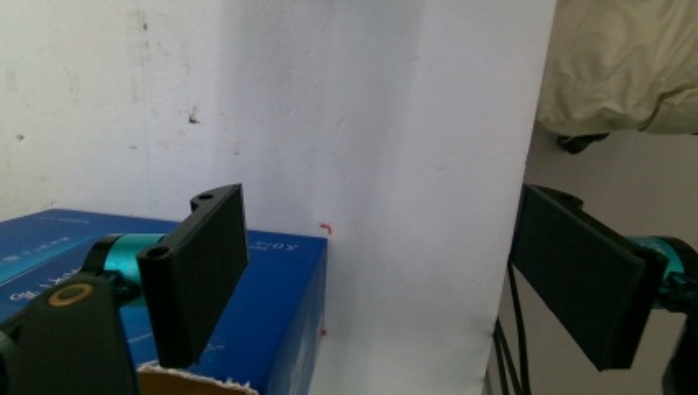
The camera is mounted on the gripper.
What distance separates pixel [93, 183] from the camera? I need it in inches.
I'd estimate 11.7 in.

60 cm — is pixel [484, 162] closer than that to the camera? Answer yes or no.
Yes

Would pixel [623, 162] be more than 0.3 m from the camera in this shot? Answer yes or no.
Yes

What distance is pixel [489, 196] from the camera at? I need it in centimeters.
That's 26.4 cm.

